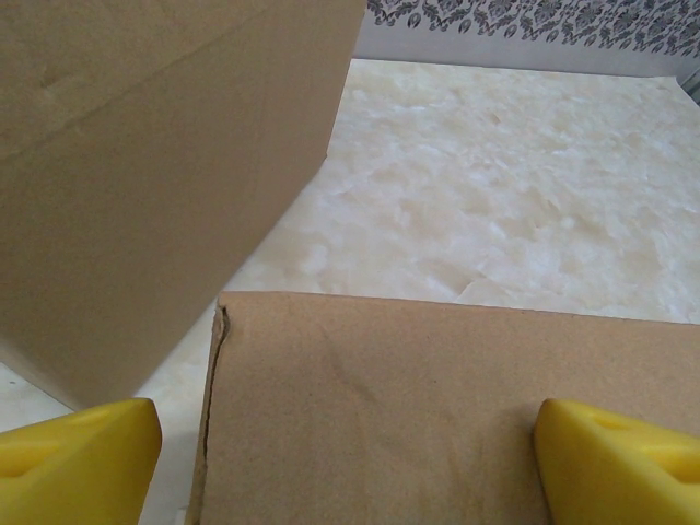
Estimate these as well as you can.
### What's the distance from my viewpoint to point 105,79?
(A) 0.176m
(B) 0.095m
B

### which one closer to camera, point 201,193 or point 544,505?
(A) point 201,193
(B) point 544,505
B

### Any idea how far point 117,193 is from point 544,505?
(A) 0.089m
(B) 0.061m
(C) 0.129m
C

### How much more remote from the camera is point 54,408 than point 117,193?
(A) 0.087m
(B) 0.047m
A

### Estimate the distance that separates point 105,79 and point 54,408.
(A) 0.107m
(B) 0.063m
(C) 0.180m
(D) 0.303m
C

